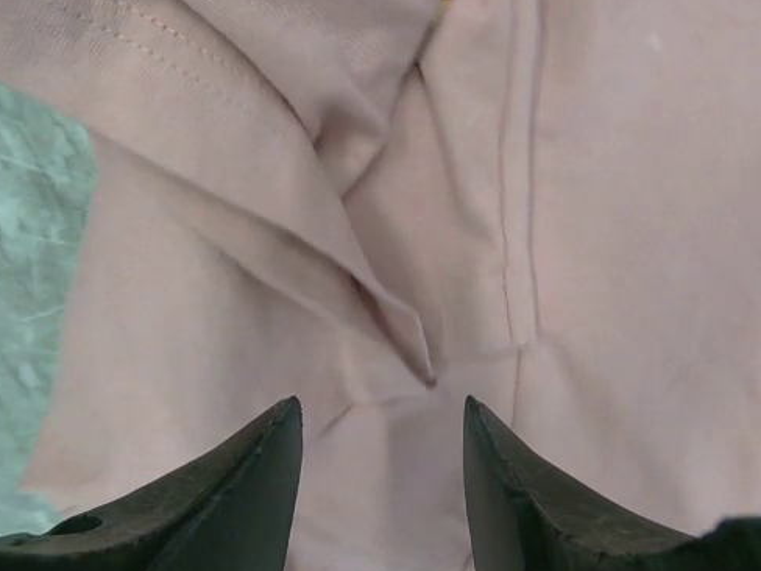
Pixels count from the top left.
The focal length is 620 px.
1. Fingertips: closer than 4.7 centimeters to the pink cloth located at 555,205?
No
